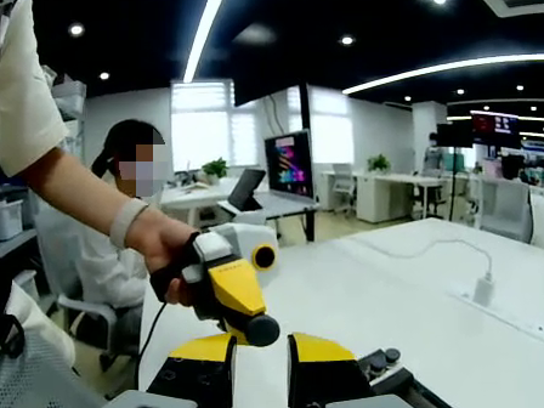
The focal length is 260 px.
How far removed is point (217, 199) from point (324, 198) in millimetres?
3004

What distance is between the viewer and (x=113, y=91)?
11.663 ft

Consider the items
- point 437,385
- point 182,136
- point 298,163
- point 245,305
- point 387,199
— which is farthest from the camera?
point 182,136

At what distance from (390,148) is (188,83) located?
14.965 feet

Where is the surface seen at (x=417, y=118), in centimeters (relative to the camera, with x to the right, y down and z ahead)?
(348.6, -206.1, 522.9)

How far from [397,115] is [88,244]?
6599 mm

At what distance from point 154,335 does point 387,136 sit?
20.418 ft

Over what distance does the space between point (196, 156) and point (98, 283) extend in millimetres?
3923

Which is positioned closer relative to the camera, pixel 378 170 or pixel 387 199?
pixel 387 199

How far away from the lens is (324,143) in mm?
5098

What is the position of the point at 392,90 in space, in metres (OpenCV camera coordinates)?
(2.841, -2.655, 5.132)

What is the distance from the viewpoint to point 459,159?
10.738 feet

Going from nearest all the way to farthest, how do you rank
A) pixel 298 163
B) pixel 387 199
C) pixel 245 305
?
pixel 245 305
pixel 298 163
pixel 387 199

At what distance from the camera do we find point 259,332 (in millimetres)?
114

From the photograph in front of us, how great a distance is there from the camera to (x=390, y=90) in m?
5.12

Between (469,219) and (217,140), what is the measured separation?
477.1 centimetres

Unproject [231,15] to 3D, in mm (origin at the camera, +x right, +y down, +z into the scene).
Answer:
(-441, -2242, 2420)

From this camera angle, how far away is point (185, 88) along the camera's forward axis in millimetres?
4133

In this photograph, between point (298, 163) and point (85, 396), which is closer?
point (85, 396)

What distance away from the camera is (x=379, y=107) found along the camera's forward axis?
543.3cm

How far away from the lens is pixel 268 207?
87.5cm

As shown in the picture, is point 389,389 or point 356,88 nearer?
point 389,389

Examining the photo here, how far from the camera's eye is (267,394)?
0.801 feet
